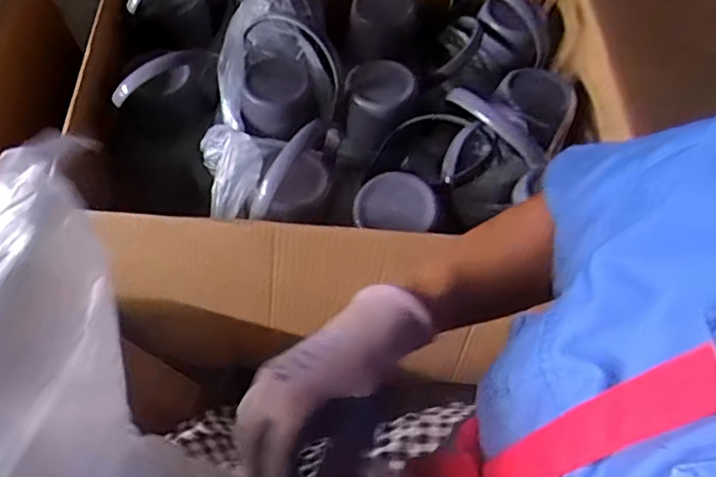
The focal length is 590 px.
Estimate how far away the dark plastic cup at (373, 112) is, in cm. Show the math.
Endpoints: (376, 60), (364, 165)
True size ≈ 14.2 cm
Size in the image = √((376 − 364)² + (165 − 60)²) = 106 px
Depth = focal length × true size ÷ size in the image = 590 × 14.2 ÷ 106 = 79.0 cm
